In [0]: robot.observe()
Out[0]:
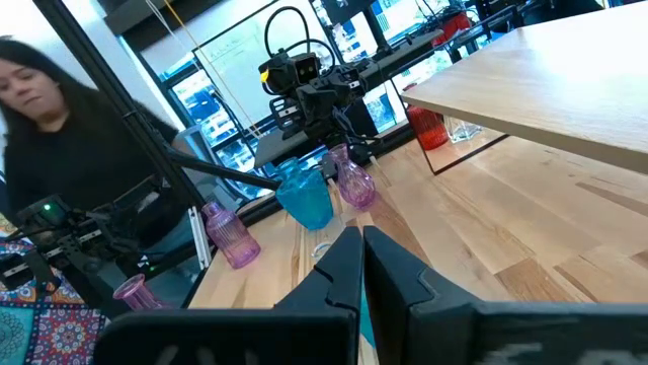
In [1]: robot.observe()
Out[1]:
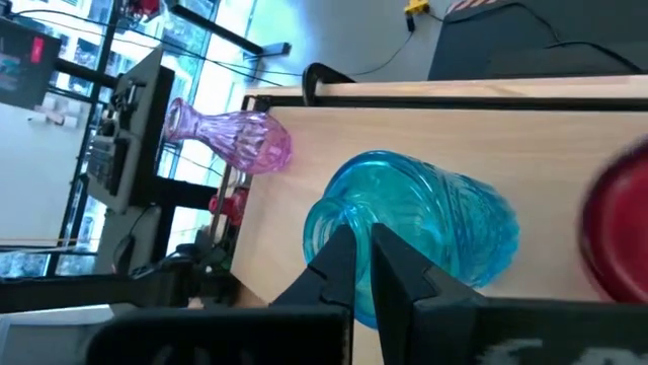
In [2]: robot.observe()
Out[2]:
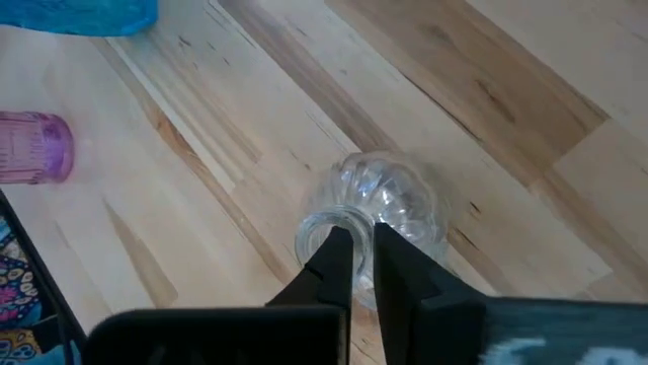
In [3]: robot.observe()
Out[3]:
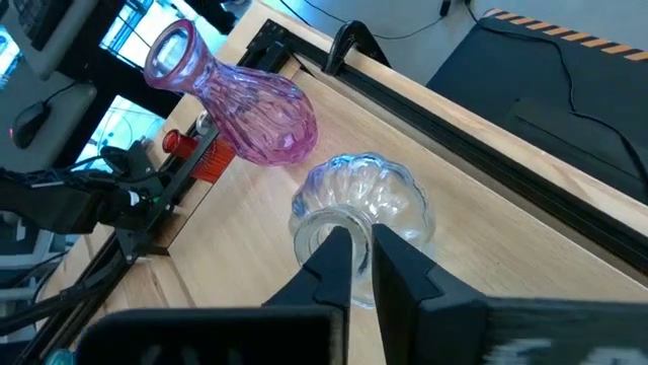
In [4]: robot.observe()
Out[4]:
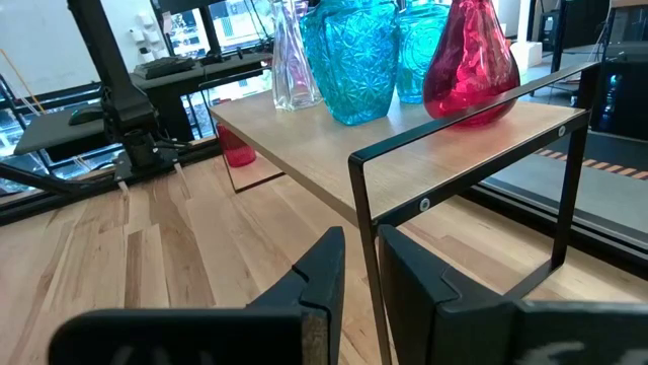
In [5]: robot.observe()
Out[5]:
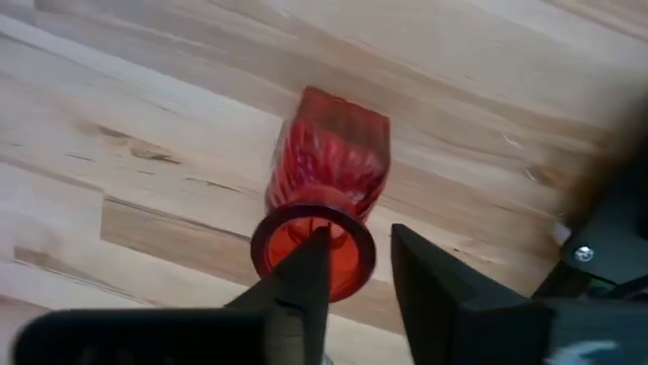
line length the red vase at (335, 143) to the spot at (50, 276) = 28 centimetres.
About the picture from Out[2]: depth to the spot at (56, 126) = 27 centimetres.
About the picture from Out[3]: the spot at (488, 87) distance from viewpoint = 119 centimetres.
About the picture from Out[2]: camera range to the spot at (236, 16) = 20 centimetres.
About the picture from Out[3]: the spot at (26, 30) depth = 69 centimetres.
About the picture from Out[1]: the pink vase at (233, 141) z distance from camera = 29 centimetres.
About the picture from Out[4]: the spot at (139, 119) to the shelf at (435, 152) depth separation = 41 centimetres.
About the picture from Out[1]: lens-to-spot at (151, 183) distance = 89 centimetres.
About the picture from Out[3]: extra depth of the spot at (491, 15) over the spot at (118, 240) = 72 centimetres.
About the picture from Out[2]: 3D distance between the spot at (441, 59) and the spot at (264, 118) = 10 centimetres.
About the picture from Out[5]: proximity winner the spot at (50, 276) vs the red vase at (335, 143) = The red vase at (335, 143).
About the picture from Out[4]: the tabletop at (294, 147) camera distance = 28 centimetres.
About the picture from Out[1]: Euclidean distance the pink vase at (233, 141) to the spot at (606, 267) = 27 centimetres.
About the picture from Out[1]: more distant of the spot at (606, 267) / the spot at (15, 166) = The spot at (15, 166).
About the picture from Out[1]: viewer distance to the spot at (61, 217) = 259 centimetres.
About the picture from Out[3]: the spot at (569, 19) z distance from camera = 113 centimetres.
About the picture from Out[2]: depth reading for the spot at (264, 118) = 20 centimetres.
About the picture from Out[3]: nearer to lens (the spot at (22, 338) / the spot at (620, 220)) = The spot at (620, 220).
